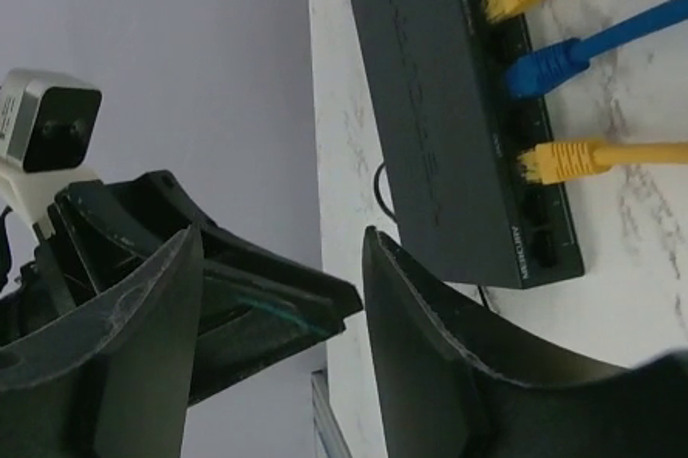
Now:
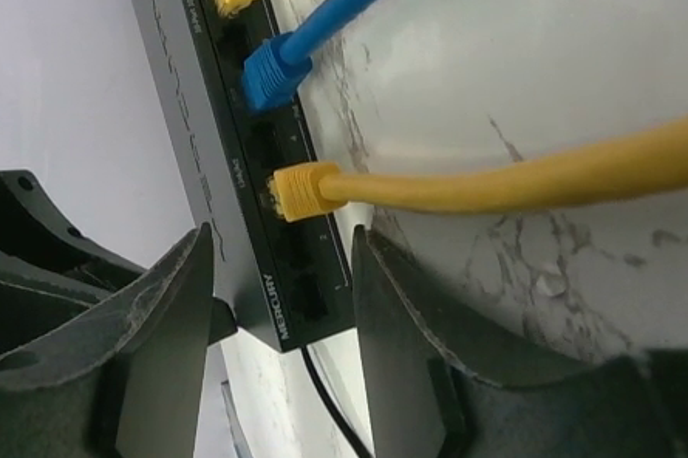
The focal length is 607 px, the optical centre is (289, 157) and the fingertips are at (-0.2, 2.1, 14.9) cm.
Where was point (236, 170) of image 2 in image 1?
[495, 143]
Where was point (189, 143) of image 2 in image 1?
[413, 126]
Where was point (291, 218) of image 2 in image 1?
[549, 182]
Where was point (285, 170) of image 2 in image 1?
[549, 144]
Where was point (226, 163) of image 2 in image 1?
[486, 136]
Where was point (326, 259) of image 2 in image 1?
[557, 220]
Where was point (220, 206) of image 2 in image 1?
[447, 177]
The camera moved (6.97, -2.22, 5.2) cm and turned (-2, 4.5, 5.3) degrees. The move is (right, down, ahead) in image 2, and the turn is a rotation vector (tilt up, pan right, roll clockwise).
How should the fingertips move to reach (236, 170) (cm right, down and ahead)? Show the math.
In image 1: (495, 143)
Lens distortion: small
With the camera's turn undone = (495, 143) rotated by (2, -4.5, -5.3) degrees = (440, 106)
Disparity in x = 440 - 236 = 204 px
Pixels from centre = 440 - 289 = 151 px
Depth = (focal length * move right - pixels from centre * move ahead) / disparity = (607 * 6.97 - 151 * 5.2) / 204 = (4230.79 - 785.2) / 204 = 3445.59 / 204 = 16.9 cm
Right of the camera = (x - centre x) * depth / focal length = (236 - 289) * 16.9 / 607 = -1.5 cm
Down from the camera = (y - centre y) * depth / focal length = (170 - 157) * 16.9 / 607 = 0.4 cm
From the fingertips = (right, down, depth) - fingertips = (-1.5, 0.4, 16.9) - (-0.2, 2.1, 14.9) = (-1.3, -1.7, 2.0) cm
If I closed now, would that point be between the fingertips? no
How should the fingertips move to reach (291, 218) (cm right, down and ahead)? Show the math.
In image 1: (549, 182)
Lens distortion: small
With the camera's turn undone = (549, 182) rotated by (2, -4.5, -5.3) degrees = (495, 139)
Disparity in x = 495 - 291 = 204 px
Pixels from centre = 495 - 289 = 206 px
Depth = (focal length * move right - pixels from centre * move ahead) / disparity = (607 * 6.97 - 206 * 5.2) / 204 = (4230.79 - 1071.2) / 204 = 3159.59 / 204 = 15.5 cm
Right of the camera = (x - centre x) * depth / focal length = (291 - 289) * 15.5 / 607 = 0.1 cm
Down from the camera = (y - centre y) * depth / focal length = (218 - 157) * 15.5 / 607 = 1.6 cm
From the fingertips = (right, down, depth) - fingertips = (0.1, 1.6, 15.5) - (-0.2, 2.1, 14.9) = (0.3, -0.5, 0.6) cm
If I closed now, would that point be between the fingertips? maybe
